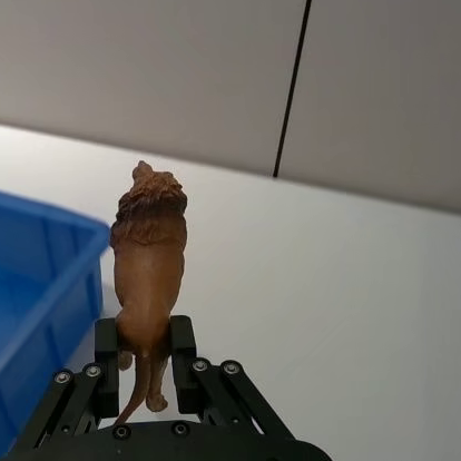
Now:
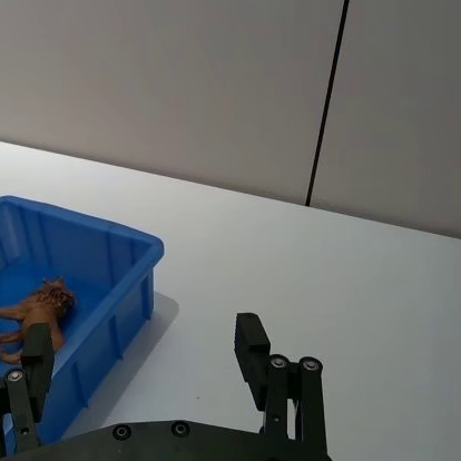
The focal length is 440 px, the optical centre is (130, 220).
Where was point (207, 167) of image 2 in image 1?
[164, 137]
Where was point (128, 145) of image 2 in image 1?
[74, 113]
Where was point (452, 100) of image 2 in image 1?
[437, 55]
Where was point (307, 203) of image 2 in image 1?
[275, 175]
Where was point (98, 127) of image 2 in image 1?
[39, 93]
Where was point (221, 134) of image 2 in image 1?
[178, 98]
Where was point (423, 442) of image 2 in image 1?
[418, 455]
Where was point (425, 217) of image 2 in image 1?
[402, 189]
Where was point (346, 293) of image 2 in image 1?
[322, 277]
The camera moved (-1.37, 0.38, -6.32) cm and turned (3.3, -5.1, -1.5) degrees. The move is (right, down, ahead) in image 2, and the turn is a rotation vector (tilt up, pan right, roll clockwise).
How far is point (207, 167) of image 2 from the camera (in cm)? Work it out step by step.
Same point in image 1: (164, 137)
Lens distortion: small
Corrected for the turn = (164, 137) rotated by (-3.3, 5.1, 1.5) degrees = (205, 164)
Shift in y = 164 − 167 = -3 px, too small to triangulate
Depth by eye ≈ 55.6 cm
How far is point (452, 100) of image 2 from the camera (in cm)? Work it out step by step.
Same point in image 1: (437, 55)
Lens distortion: small
Corrected for the turn = (437, 55) rotated by (-3.3, 5.1, 1.5) degrees = (496, 82)
Shift in x = 496 − 452 = 44 px
Pixels from centre = 496 − 130 = 366 px
Depth = (focal length × move right − pixels from centre × move ahead) / shift = (440 × (-1.37) − 366 × (-6.32)) / 44 = (-602.8 − (-2313.12)) / 44 = 1710.32 / 44 = 38.9 cm
